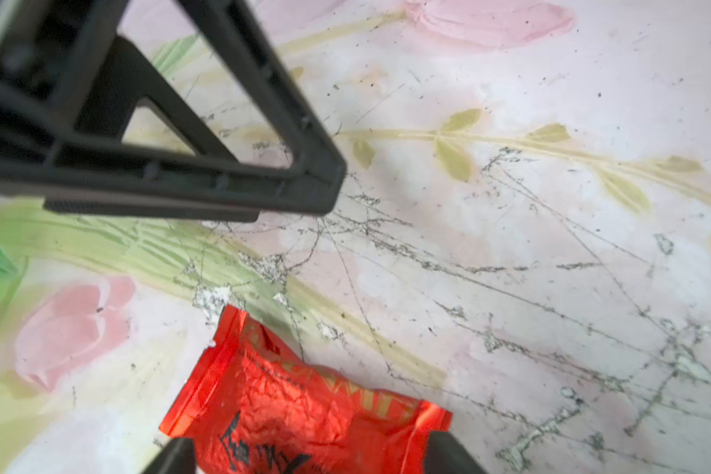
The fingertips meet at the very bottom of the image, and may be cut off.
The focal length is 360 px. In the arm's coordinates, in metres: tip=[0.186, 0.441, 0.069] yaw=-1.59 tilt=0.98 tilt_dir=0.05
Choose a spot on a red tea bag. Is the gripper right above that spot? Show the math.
Red tea bag: at (298, 406)
Where the gripper would land: (316, 455)
Error right in the picture: about -0.006 m
Error up in the picture: about 0.013 m
Picture right, in the arm's axes = (cos(yaw), sin(yaw)) = (cos(-1.59), sin(-1.59)) = (-0.019, -1.000)
Picture up, in the arm's axes = (-sin(yaw), cos(yaw)) = (1.000, -0.019)
Move = error right * picture right + error up * picture up = -0.006 * (-0.019, -1.000) + 0.013 * (1.000, -0.019) = (0.013, 0.006) m
New position = tip + move = (0.186, 0.441) + (0.013, 0.006) = (0.199, 0.447) m
Distance to move = sqrt(0.013^2 + 0.006^2) = 0.014 m
Lined up (within 0.02 m)? 0.014 < 0.02, so yes
